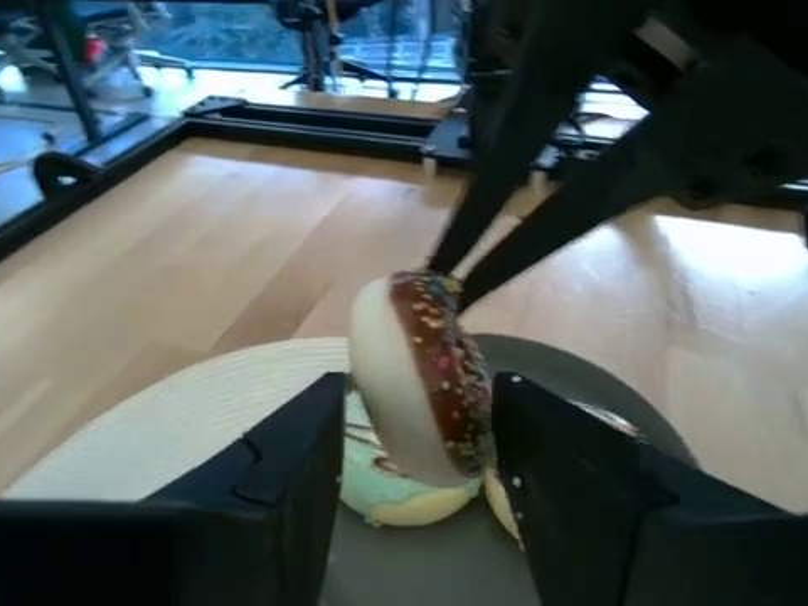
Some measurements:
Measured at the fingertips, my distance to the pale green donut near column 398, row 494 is 0.146 m.
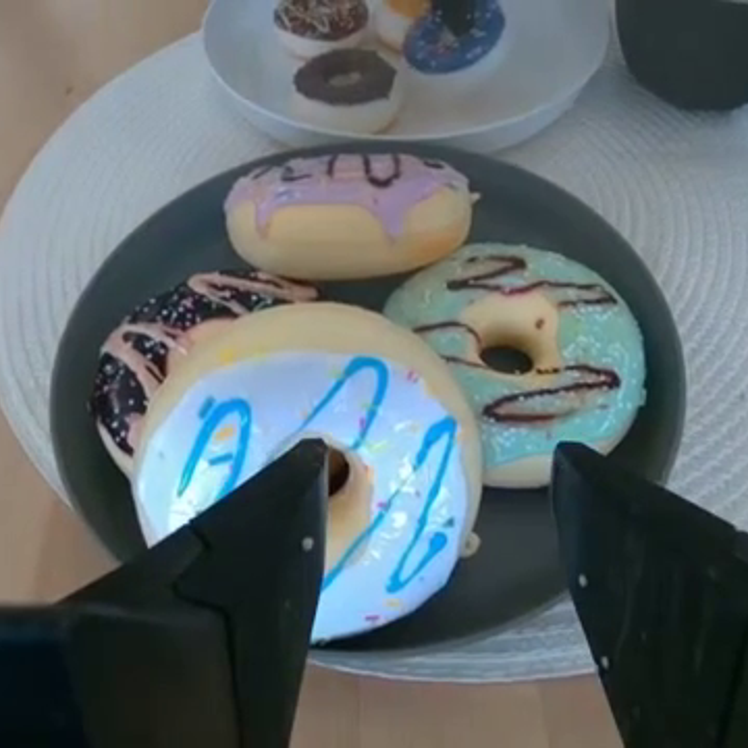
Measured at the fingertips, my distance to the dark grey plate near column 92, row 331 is 0.158 m.
